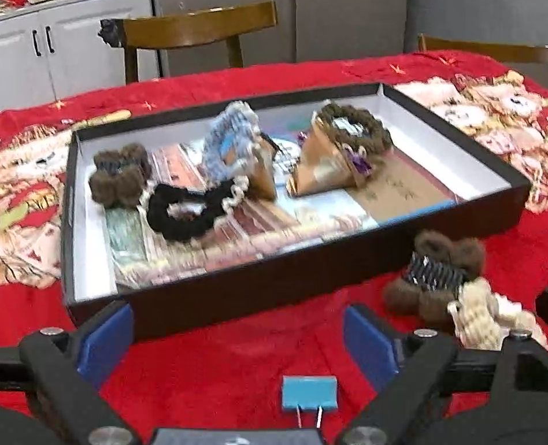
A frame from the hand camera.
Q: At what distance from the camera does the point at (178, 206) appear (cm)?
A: 29 centimeters
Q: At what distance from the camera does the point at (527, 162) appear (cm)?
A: 38 centimeters
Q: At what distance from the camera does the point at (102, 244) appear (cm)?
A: 28 centimeters
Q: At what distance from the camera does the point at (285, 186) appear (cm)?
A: 34 centimeters
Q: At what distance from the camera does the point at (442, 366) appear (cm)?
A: 9 centimeters
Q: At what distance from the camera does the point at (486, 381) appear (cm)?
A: 9 centimeters
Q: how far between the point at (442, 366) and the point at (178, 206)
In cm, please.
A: 24 centimeters
